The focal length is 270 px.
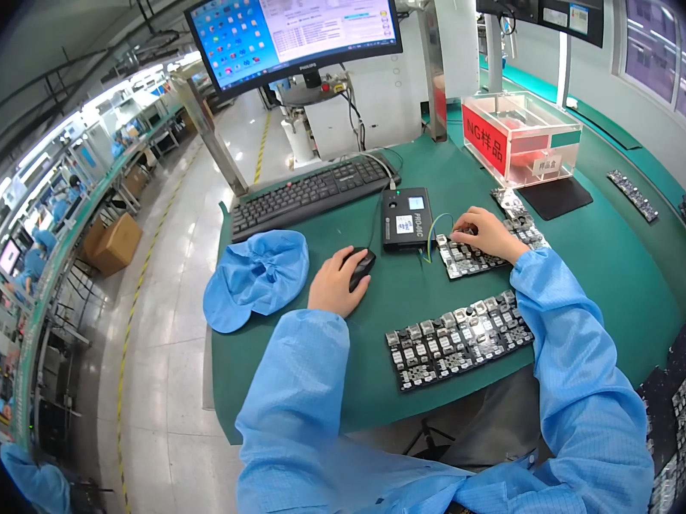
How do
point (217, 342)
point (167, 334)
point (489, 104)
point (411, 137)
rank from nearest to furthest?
point (217, 342) < point (489, 104) < point (411, 137) < point (167, 334)

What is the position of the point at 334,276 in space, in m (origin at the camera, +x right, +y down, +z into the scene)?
(-0.014, 0.031, 0.427)

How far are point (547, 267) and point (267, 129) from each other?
10.730ft

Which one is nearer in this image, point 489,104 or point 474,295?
point 474,295

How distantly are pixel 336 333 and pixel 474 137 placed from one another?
621 mm

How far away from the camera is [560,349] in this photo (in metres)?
0.275

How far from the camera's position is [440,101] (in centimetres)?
60.4

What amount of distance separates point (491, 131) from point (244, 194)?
0.700m

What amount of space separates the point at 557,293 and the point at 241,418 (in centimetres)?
51.2

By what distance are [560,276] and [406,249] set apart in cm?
28.5

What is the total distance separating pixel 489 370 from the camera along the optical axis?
32.2cm

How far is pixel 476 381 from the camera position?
0.321 metres

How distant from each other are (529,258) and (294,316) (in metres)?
0.376

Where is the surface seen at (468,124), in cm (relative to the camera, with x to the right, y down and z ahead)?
(34.8, -37.1, 61.4)

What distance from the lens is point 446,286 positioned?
425 mm

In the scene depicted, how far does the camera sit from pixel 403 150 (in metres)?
0.693

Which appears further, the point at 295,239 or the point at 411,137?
the point at 411,137

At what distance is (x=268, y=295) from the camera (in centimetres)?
47.3

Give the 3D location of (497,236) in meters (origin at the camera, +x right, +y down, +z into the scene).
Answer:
(0.264, -0.035, 0.398)

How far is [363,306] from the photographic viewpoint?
44.2cm

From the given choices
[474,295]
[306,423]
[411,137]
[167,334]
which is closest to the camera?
[306,423]

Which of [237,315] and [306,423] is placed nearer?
[306,423]

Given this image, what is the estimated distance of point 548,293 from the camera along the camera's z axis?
11.93 inches
